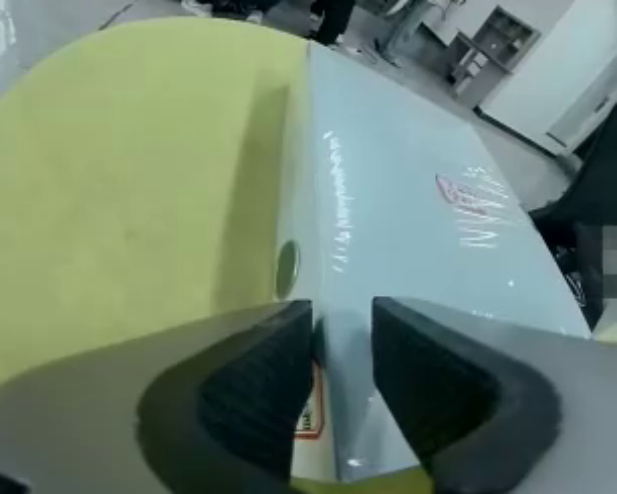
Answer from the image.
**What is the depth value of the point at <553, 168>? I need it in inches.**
About 135.6 inches.

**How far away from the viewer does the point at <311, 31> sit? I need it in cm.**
234.8 centimeters, roughly.

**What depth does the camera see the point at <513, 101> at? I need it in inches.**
The camera is 117.8 inches from the point at <513, 101>.

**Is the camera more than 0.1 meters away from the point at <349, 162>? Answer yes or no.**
Yes

